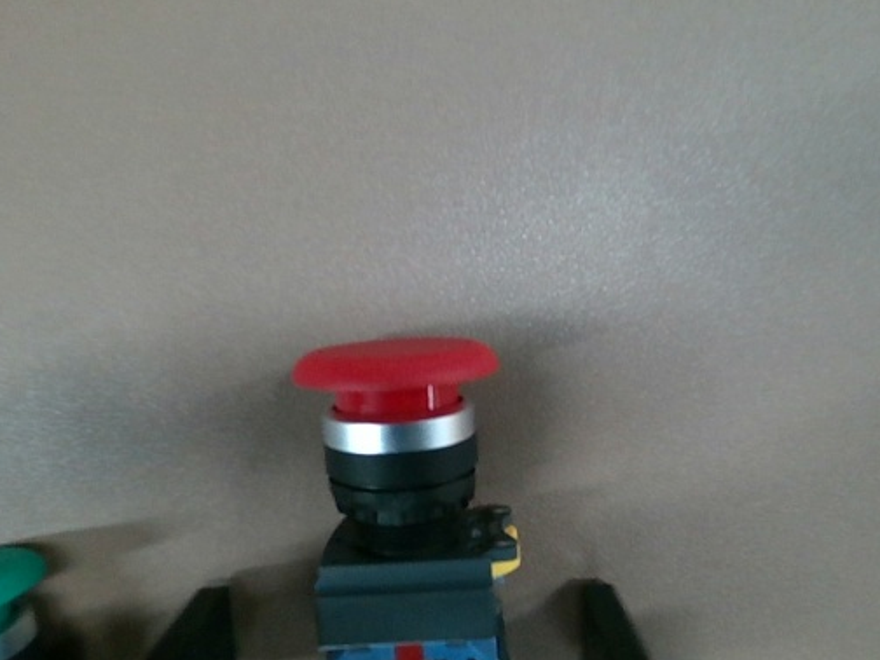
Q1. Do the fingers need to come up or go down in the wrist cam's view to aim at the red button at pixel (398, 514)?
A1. Up.

